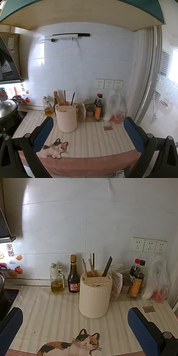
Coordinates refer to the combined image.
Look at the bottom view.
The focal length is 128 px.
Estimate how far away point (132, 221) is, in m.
0.603
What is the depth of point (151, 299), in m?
0.693
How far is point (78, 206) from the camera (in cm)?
57.6
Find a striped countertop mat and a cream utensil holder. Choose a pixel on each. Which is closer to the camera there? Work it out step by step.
Striped countertop mat: at (52, 316), depth ≈ 62.1 cm
Cream utensil holder: at (95, 294), depth ≈ 52.7 cm
Comparison: 52.7 < 62.1
Answer: cream utensil holder
